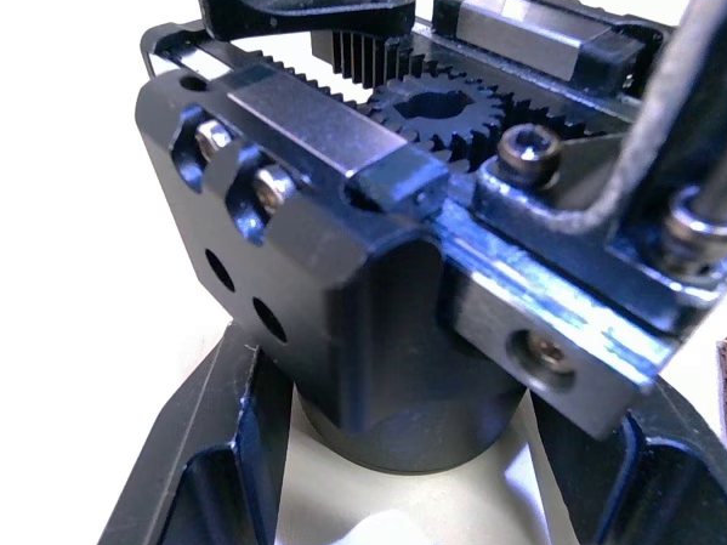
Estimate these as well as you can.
The 3D distance between the spot at pixel (568, 10) and the spot at pixel (539, 389) comes to 5.5cm.
The 3D distance between the spot at pixel (276, 12) and the spot at pixel (214, 514) comes to 6.9cm.
The 3D distance between the spot at pixel (221, 61) and the spot at pixel (346, 522) comes to 7.8cm.
The spot at pixel (539, 389) lies at roughly 4.9cm from the camera.
The distance from the camera to the spot at pixel (276, 12) comes out to 6.8cm.
Measured from the camera, the spot at pixel (568, 10) is 6.8cm away.
The estimated depth of the spot at pixel (346, 522) from the camera is 8.4cm.
